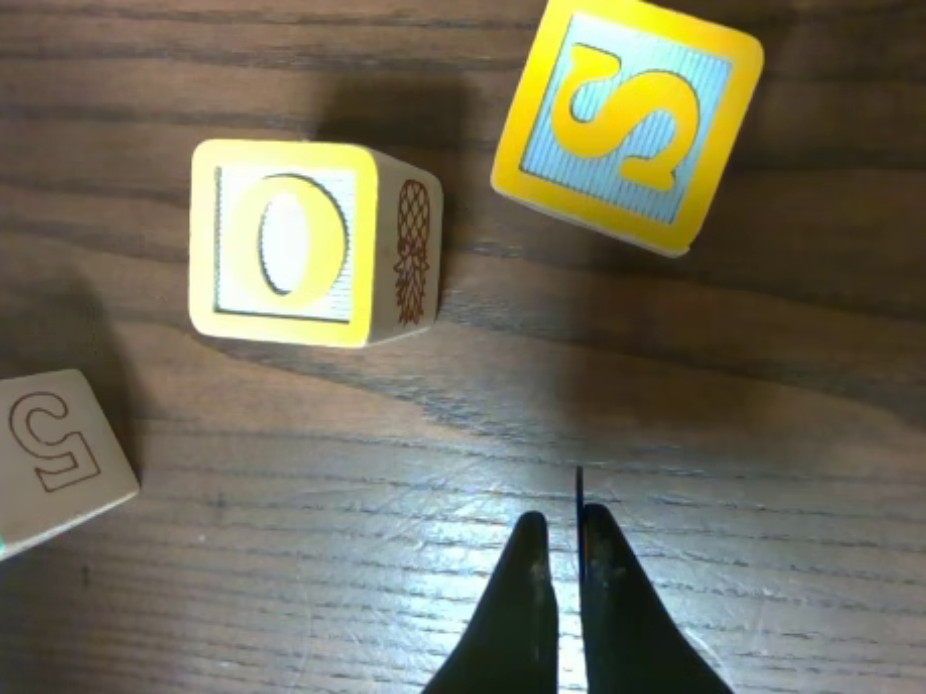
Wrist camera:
If a strip of tape covers one side edge of the picture far enough to hide the cube seen at [19, 465] but not the block seen at [638, 81], which edge is it on: left or right?
[1] left
[2] right
1
Approaching the block seen at [638, 81] to sweep it over to the cube seen at [19, 465]: come at it from the right or left, in camera terms?
[1] left
[2] right
2
